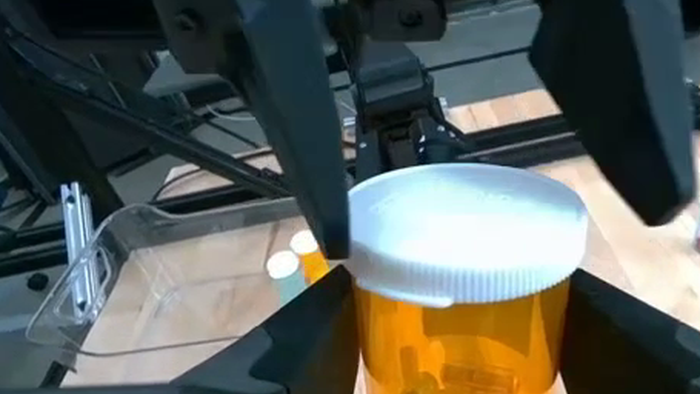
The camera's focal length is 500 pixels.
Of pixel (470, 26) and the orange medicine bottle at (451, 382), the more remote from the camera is pixel (470, 26).
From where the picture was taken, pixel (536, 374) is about 8.2 cm away.
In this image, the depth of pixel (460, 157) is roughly 60.0 cm.
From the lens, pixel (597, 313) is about 7.5 cm away.
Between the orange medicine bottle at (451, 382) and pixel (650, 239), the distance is 45.4 cm.
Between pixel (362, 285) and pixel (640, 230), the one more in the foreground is pixel (362, 285).
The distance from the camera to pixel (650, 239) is 44.6 cm.
